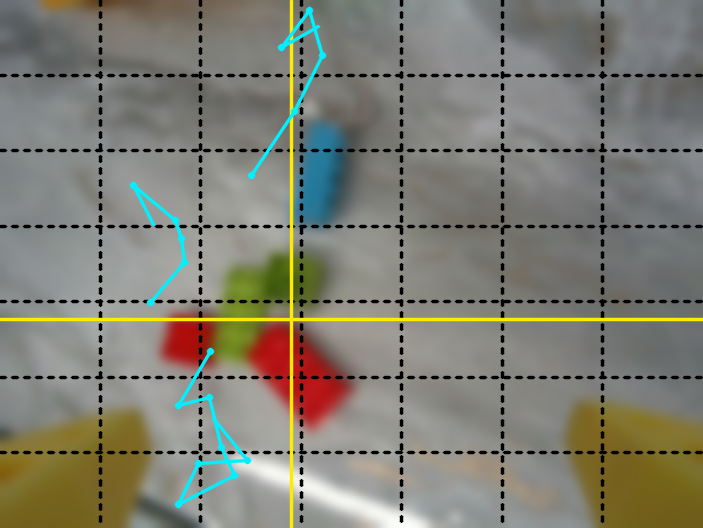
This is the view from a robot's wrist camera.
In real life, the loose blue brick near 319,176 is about 0.068 metres long.
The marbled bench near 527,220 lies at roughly 0.255 metres from the camera.
